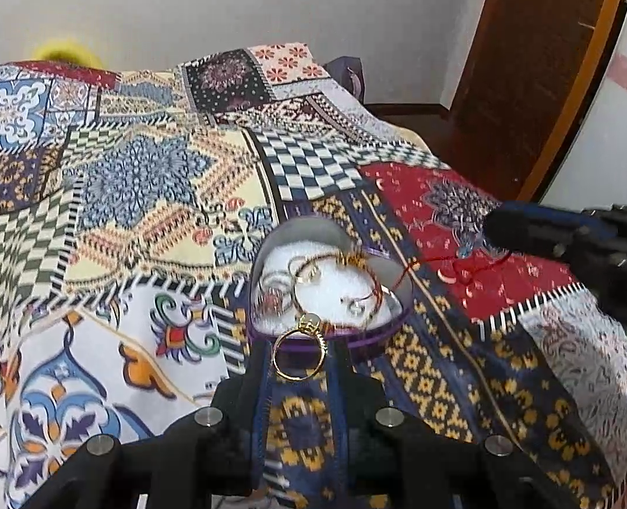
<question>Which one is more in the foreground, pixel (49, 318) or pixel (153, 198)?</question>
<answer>Pixel (49, 318)</answer>
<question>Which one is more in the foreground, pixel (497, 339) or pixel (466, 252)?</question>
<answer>Pixel (497, 339)</answer>
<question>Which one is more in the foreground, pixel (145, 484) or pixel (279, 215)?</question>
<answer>Pixel (145, 484)</answer>
